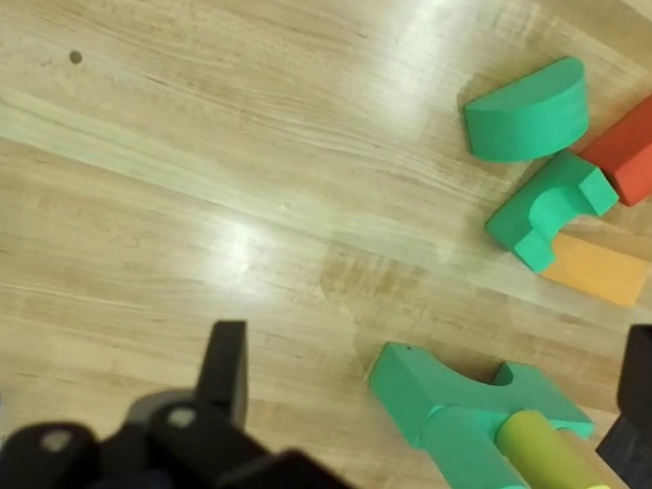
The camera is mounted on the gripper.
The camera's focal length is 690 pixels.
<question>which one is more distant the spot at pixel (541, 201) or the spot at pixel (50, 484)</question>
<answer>the spot at pixel (541, 201)</answer>
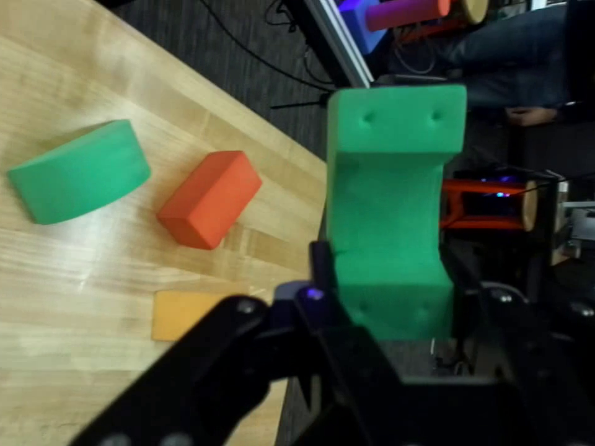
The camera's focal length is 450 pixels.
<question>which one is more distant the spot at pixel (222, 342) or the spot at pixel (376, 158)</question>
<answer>the spot at pixel (376, 158)</answer>
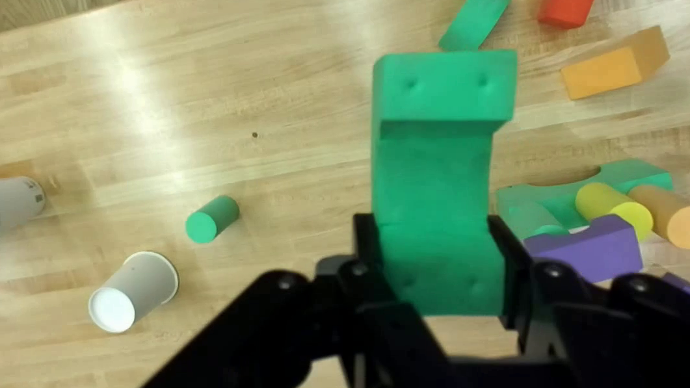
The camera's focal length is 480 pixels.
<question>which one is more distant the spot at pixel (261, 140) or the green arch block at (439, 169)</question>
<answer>the spot at pixel (261, 140)</answer>
